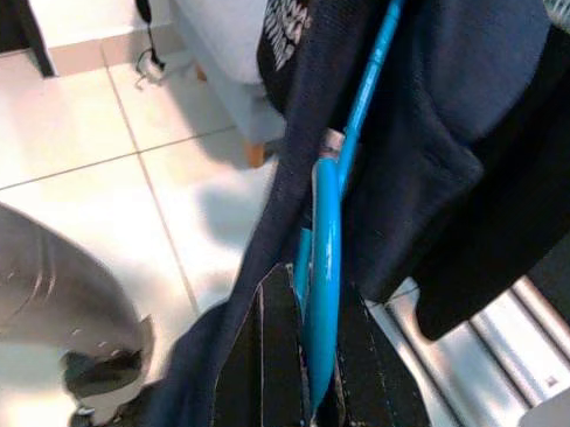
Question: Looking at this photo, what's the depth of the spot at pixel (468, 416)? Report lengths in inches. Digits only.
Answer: 31.9

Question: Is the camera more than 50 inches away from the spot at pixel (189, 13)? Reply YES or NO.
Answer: NO

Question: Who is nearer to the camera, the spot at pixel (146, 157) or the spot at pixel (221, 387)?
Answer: spot at pixel (221, 387)

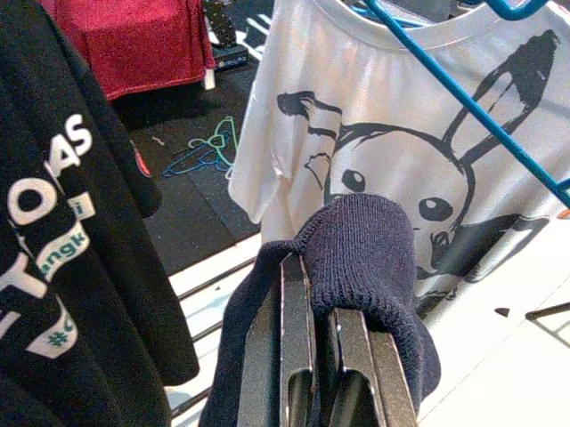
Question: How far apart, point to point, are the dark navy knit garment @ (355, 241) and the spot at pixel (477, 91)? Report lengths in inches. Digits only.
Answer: 11.9

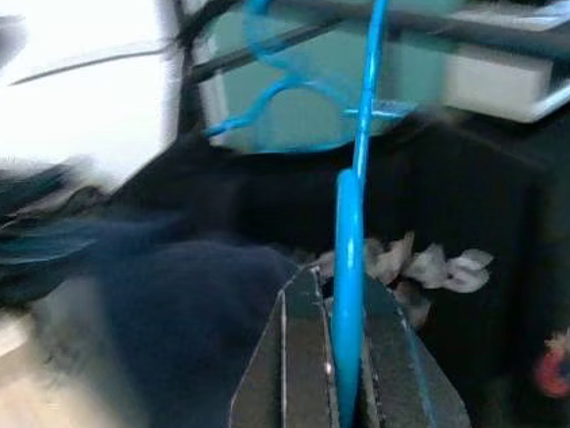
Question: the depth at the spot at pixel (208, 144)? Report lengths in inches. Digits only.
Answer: 15.9

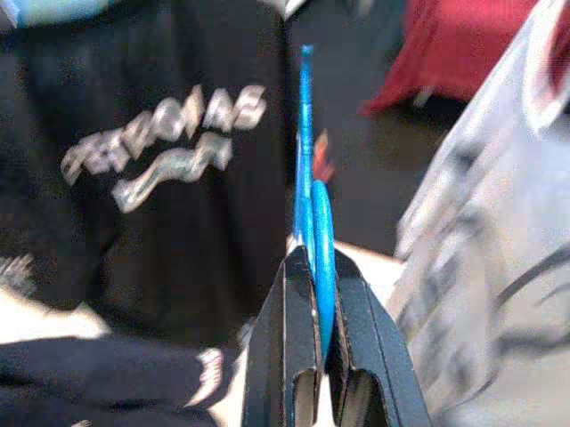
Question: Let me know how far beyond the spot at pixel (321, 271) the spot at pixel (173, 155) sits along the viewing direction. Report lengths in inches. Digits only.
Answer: 12.1

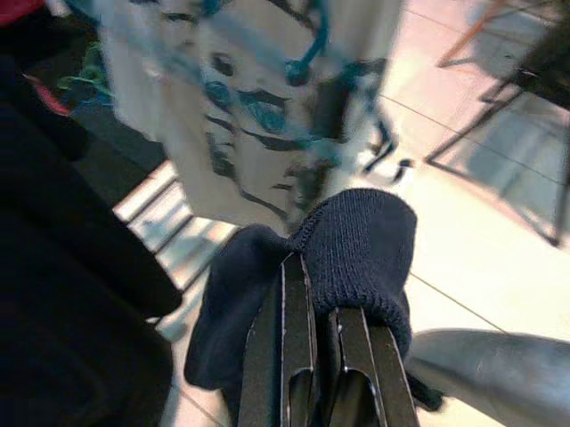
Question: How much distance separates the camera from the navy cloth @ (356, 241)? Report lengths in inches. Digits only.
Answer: 3.7

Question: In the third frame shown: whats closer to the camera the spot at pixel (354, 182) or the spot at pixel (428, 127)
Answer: spot at pixel (354, 182)

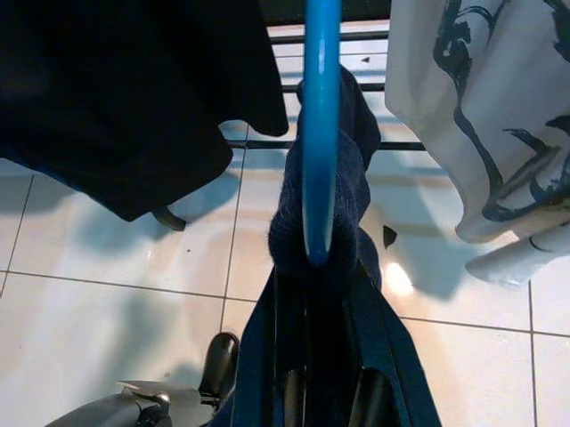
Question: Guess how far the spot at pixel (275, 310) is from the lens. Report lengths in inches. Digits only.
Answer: 2.8

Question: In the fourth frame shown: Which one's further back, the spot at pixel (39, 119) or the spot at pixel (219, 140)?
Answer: spot at pixel (219, 140)

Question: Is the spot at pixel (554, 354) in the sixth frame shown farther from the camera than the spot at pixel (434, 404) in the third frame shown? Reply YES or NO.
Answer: YES

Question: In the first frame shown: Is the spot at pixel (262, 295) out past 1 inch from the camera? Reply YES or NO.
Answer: YES

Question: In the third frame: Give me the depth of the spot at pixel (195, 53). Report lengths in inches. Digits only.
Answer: 17.7

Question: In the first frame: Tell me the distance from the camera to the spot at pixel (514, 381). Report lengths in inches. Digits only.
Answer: 32.7

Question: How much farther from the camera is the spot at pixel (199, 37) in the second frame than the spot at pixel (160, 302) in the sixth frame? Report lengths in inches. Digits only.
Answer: 18.2

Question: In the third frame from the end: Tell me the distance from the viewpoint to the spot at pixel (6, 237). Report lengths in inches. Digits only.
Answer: 14.6

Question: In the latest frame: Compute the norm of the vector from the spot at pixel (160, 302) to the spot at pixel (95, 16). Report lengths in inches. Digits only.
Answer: 23.0

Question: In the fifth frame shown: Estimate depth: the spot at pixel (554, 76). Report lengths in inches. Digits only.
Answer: 33.6

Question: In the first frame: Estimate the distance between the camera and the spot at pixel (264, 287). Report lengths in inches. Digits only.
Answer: 3.5

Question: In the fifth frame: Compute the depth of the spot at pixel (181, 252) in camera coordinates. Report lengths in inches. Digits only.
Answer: 36.3

